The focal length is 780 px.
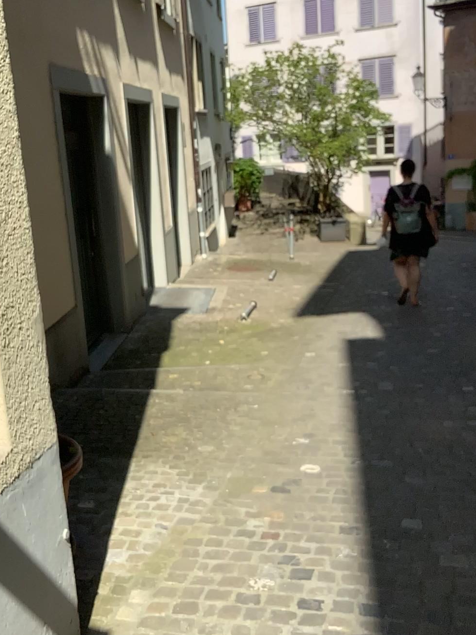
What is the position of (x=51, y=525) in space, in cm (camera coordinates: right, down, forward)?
(-56, 63, 236)

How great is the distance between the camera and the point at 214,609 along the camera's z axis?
8.97ft

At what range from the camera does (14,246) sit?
7.05 feet

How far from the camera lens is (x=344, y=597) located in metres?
2.78

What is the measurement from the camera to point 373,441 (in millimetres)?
4387

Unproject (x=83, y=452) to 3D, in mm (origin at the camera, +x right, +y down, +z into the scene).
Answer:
(-819, 716, 4134)

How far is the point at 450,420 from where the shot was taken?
468 cm

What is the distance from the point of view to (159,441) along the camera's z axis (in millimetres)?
4550

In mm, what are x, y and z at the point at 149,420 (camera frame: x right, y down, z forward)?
(-570, 655, 4987)

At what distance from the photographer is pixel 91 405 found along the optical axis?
4.95 m

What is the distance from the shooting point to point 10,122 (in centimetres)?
209

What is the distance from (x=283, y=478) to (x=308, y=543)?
0.73m

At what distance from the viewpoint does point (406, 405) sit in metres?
5.03
